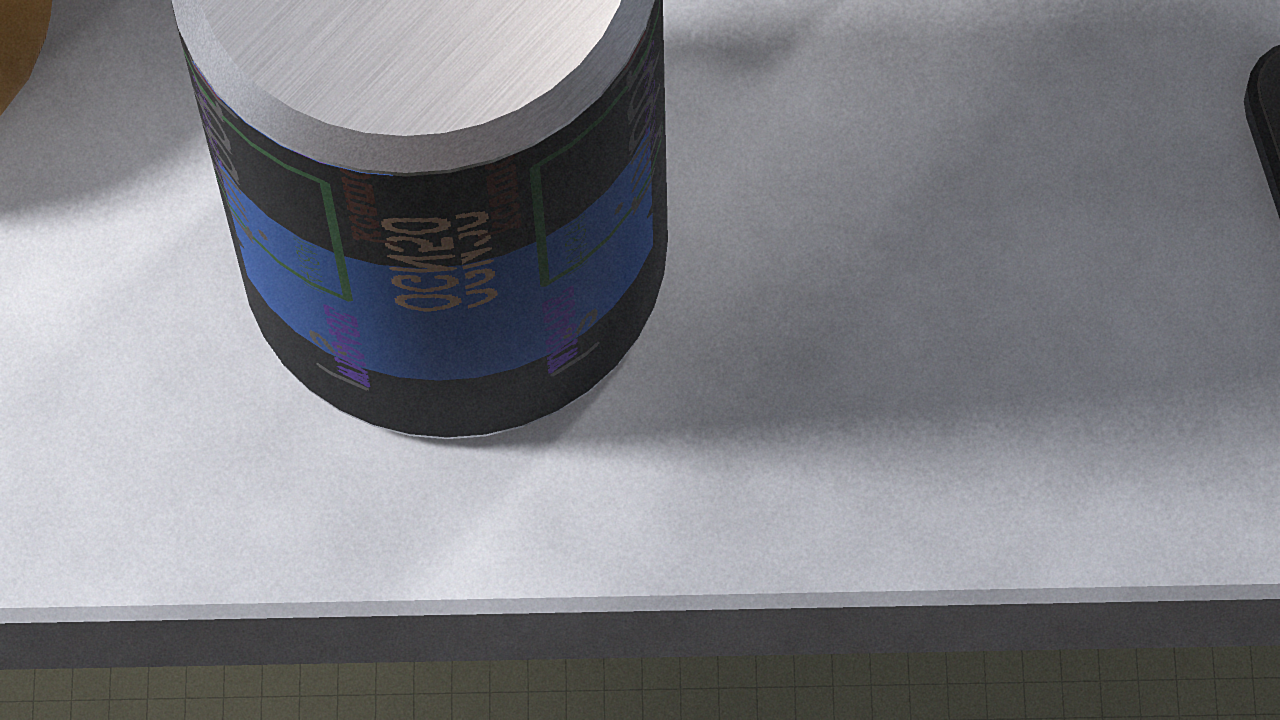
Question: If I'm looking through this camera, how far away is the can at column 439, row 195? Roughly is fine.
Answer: 58 cm

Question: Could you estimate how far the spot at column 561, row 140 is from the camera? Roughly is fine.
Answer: 58 cm

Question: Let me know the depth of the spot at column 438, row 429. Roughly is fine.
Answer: 66 cm

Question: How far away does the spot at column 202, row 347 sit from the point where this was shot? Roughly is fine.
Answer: 68 cm

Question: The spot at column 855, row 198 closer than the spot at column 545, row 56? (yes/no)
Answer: no

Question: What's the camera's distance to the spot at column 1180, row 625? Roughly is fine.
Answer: 67 cm

